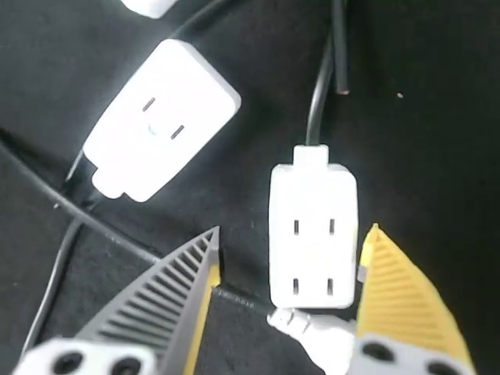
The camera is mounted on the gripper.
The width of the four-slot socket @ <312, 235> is 2.8cm.
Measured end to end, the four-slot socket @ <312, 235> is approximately 5.5cm.
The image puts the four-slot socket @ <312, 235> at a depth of 11.5cm.
